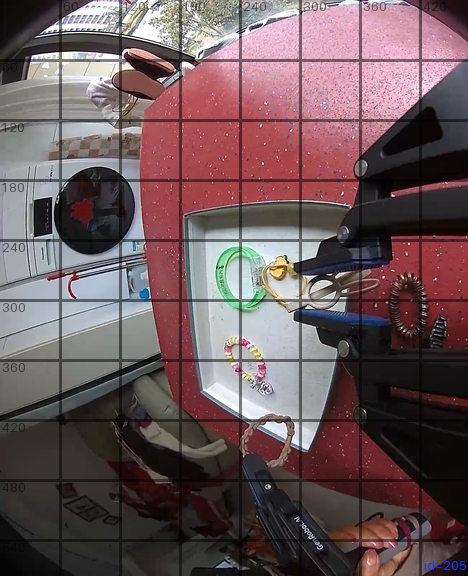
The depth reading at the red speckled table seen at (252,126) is 0.214 metres.
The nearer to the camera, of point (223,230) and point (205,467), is point (223,230).
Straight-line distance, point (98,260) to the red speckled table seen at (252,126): 1.141 metres.
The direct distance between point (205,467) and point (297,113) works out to 1.414 metres.
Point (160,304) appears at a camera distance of 0.447 metres.
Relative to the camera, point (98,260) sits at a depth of 1.009 metres.
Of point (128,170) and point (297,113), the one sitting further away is point (128,170).
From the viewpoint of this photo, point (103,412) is 1.096 metres away.
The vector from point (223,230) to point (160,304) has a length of 0.248 metres.
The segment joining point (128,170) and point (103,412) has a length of 1.547 metres.
